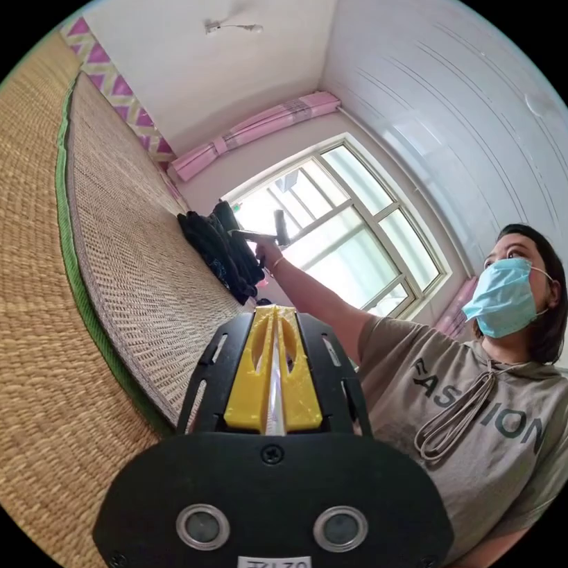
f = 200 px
Checking: how far is the point at 245,297 from my camera right now?
A: 1 foot
B: 3 feet
B
Checking: how far is the point at 324,213 from my camera right now?
A: 7 feet
B: 4 feet
C: 14 feet
A
Checking: how far is the point at 332,172 from my camera right now?
A: 7 feet
B: 4 feet
A
Checking: how far is the point at 433,322 from my camera right now?
A: 11 feet
B: 7 feet
B
Checking: how far is the point at 408,279 from my camera right now?
A: 4 feet
B: 7 feet
C: 2 feet
D: 13 feet
B
Checking: how far is the point at 334,151 from my camera right now?
A: 7 feet
B: 4 feet
A
How far are the point at 408,279 and the point at 324,213 from each other?
A: 4 feet
B: 9 feet
C: 18 feet
D: 2 feet
A
what is distance between the point at 245,297 and the point at 332,172
A: 3 feet
B: 4 feet
C: 7 feet
D: 2 feet
C
